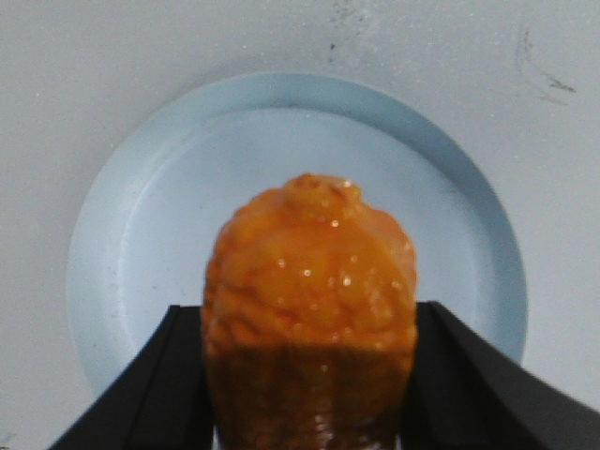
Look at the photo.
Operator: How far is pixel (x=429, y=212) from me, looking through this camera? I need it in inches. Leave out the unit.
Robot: 7.6
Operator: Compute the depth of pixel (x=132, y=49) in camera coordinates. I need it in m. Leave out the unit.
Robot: 0.205
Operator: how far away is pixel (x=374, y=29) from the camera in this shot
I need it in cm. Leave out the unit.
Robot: 19.0
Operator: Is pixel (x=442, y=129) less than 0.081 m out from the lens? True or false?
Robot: False
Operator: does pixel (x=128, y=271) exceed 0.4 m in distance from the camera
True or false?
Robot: False
